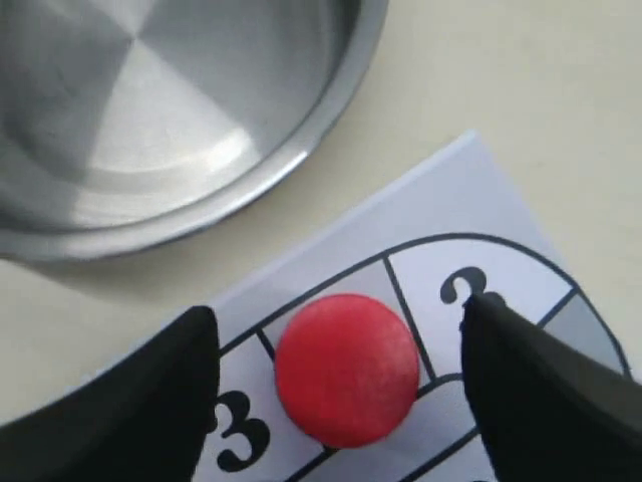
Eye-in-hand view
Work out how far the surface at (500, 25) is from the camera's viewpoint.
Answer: 19.5 centimeters
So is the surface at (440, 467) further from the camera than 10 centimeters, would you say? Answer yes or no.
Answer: Yes
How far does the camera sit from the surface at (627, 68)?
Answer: 19.2 centimeters
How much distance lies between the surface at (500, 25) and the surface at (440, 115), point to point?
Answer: 4.5 centimeters
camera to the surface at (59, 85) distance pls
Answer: 18.3 centimeters
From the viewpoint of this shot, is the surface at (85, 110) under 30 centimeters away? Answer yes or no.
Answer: Yes
